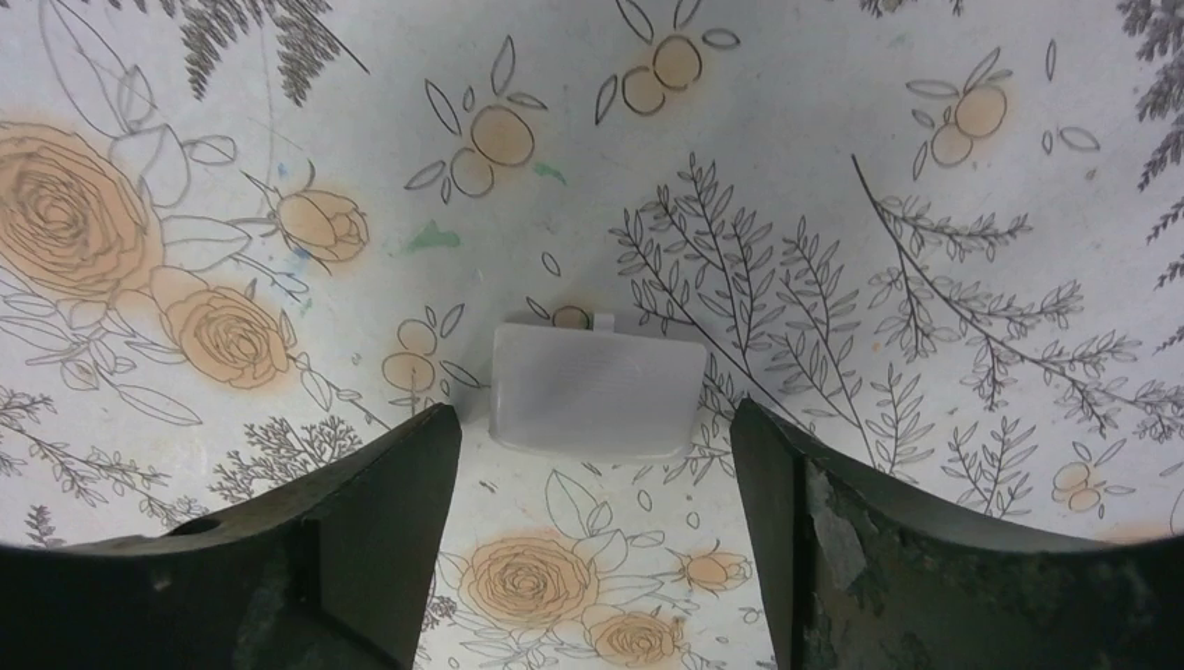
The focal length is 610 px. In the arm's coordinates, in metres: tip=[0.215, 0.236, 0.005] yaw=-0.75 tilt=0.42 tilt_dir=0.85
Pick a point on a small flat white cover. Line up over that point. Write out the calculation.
Small flat white cover: at (598, 388)
Spot straight below the gripper: (594, 416)
Gap right in the image ≈ 0.001 m
Gap up in the image ≈ 0.009 m
Image right, in the arm's axes = (cos(yaw), sin(yaw)) = (cos(-0.75), sin(-0.75)) = (0.732, -0.682)
Image up, in the arm's axes = (-sin(yaw), cos(yaw)) = (0.682, 0.732)
Move = gap right × image right + gap up × image up = 0.001 × (0.732, -0.682) + 0.009 × (0.682, 0.732) = (0.007, 0.006) m
New position = tip + move = (0.215, 0.236) + (0.007, 0.006) = (0.222, 0.242) m
Length of the move = √(0.007² + 0.006²) = 0.009 m
Lined up to begin with (within 0.02 m)? 0.009 < 0.02, so yes
